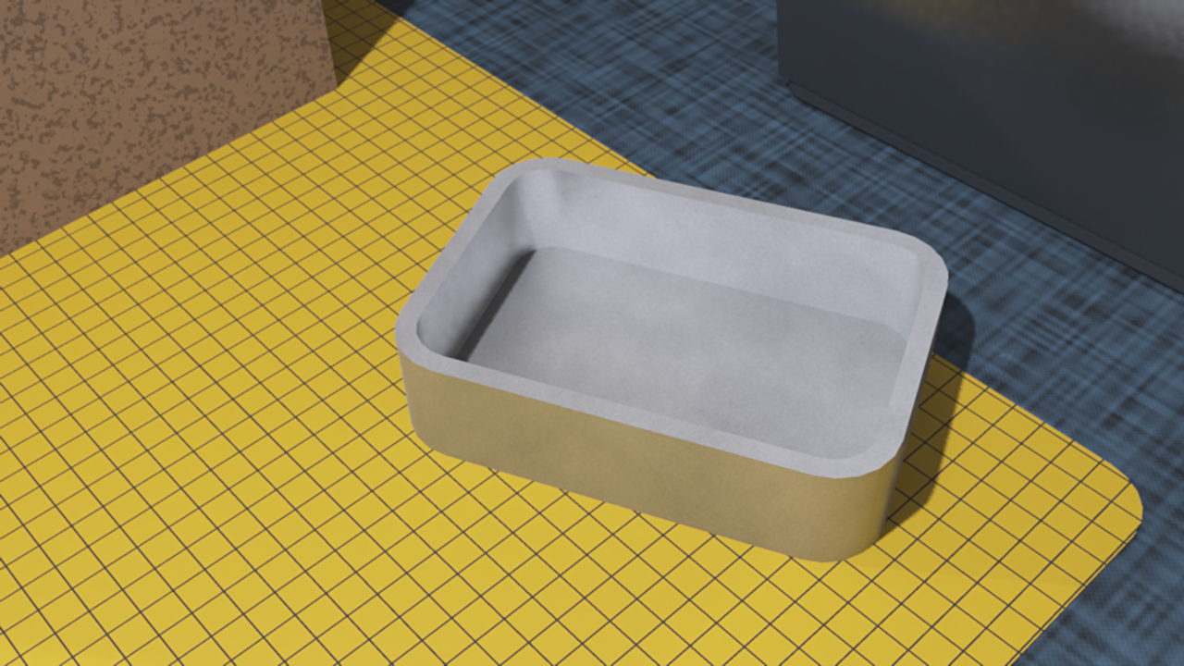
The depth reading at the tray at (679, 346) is 38.4cm.
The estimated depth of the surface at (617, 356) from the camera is 38.2cm.
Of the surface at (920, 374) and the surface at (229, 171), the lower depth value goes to the surface at (920, 374).
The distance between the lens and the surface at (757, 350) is 38.2cm.
